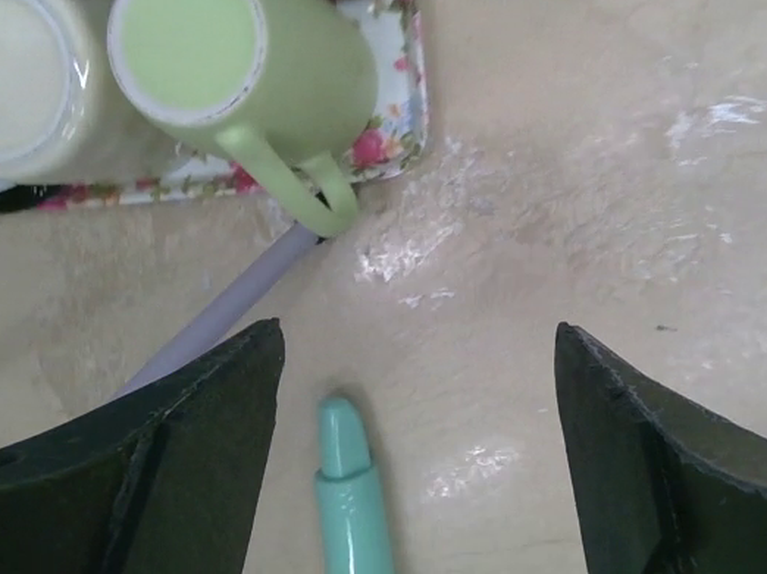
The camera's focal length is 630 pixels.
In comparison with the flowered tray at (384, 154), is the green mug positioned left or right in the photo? Left.
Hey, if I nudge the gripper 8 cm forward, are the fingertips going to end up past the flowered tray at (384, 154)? Nope.
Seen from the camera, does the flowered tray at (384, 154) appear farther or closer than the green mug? Farther.
